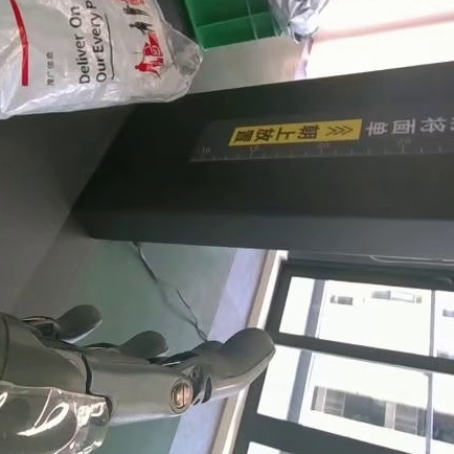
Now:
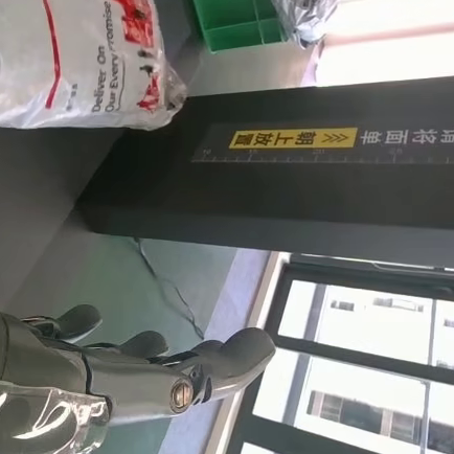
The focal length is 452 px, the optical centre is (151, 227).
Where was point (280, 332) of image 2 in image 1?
[282, 329]
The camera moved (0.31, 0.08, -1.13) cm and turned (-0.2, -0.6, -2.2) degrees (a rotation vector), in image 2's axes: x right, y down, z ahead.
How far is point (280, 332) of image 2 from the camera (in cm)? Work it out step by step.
In image 1: (282, 329)
Lens distortion: small
Corrected for the turn = (282, 329) rotated by (0.2, 0.6, 2.2) degrees = (283, 333)
Parallax in x = 283 - 280 = 3 px, too small to triangulate
Depth ~ 267.2 cm
